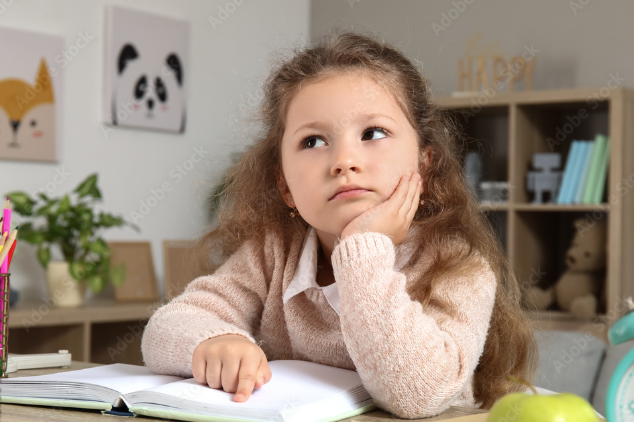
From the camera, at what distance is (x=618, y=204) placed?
2398 millimetres

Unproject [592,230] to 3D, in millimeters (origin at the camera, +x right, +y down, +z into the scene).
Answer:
(1009, 70, 2523)

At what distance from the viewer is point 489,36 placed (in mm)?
3019

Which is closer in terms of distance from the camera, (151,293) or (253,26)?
(151,293)

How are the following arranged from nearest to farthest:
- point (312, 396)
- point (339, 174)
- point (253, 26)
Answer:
point (312, 396)
point (339, 174)
point (253, 26)

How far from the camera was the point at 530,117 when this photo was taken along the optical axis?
270cm

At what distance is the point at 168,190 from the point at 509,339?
90.9 inches

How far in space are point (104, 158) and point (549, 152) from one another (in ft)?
5.95

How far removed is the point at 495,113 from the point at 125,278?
5.44 feet

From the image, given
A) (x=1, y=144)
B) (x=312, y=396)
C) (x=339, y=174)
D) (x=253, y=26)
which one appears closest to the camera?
(x=312, y=396)

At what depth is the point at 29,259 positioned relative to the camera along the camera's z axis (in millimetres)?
2590

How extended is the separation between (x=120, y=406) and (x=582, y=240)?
2192 millimetres

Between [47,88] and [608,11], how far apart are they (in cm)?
220

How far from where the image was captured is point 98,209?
2786mm

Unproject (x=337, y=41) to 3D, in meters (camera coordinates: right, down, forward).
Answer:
(0.03, -0.25, 1.01)

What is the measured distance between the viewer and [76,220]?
8.11 ft

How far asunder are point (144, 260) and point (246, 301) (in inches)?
77.0

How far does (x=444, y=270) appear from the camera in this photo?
2.73ft

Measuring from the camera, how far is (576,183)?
8.28 ft

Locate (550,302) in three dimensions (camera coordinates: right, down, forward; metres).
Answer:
(0.90, 0.35, 2.65)

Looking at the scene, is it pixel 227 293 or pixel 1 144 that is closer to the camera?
pixel 227 293

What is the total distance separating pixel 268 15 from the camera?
11.1 ft

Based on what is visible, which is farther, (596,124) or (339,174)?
(596,124)
